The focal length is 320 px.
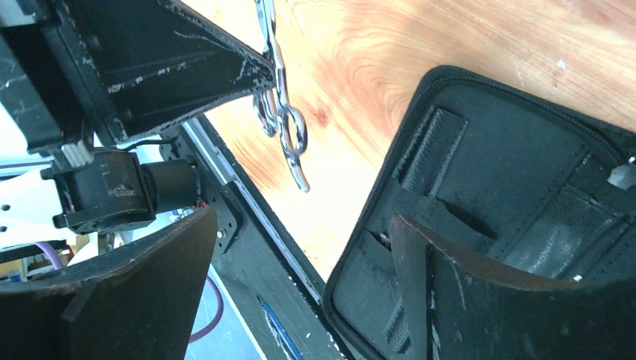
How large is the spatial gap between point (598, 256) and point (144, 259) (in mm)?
197

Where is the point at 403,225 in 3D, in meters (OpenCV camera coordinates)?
(0.033, 0.018, 0.122)

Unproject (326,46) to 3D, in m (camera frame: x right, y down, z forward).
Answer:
(0.009, -0.105, 0.256)

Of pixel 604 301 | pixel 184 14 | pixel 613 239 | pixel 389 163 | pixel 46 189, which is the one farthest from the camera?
pixel 46 189

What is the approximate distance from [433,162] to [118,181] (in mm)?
293

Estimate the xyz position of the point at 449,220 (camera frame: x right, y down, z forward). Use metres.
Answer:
(0.082, 0.026, 0.196)

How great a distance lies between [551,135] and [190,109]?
0.178 metres

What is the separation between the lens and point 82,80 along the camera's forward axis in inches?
4.46

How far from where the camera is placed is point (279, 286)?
0.345m

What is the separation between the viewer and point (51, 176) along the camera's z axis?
293mm

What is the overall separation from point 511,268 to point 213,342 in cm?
48.7

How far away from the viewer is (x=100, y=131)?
0.125 meters

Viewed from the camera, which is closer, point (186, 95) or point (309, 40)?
point (186, 95)

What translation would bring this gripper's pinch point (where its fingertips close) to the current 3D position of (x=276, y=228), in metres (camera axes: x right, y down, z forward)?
(-0.034, 0.035, 0.189)

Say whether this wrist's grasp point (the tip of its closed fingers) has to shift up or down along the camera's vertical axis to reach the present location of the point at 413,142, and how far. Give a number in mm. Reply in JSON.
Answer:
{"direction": "up", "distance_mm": 41}

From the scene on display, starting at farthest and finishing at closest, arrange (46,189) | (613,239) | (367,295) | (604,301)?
(46,189)
(367,295)
(613,239)
(604,301)

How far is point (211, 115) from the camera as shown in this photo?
385mm

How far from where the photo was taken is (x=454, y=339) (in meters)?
0.077

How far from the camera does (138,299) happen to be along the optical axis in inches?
3.31

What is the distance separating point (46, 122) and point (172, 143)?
349 millimetres

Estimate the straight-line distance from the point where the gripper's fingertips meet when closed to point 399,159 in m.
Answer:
0.093

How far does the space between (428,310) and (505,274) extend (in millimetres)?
29

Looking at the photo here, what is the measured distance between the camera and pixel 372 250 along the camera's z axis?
0.236m

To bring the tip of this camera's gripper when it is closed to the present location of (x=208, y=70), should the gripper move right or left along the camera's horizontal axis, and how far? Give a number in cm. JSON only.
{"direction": "left", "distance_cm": 4.3}

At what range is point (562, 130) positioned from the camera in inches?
6.17

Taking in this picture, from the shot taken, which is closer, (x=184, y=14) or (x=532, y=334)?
(x=532, y=334)

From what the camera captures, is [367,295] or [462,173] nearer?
[462,173]
